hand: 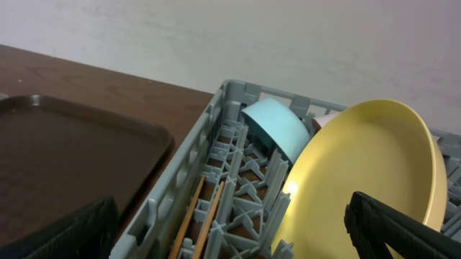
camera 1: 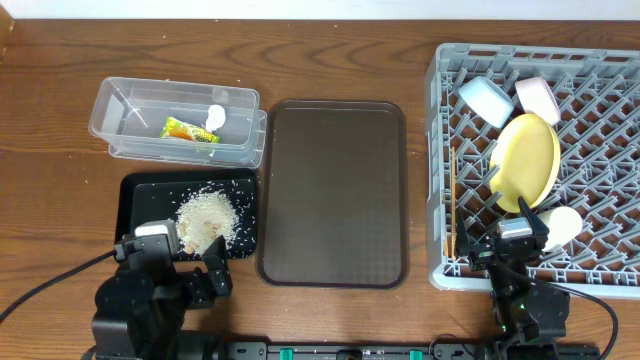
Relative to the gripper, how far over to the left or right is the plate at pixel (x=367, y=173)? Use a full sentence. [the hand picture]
Laterally, the plate at pixel (x=367, y=173) lies away from the gripper tips by 0.130 m to the right.
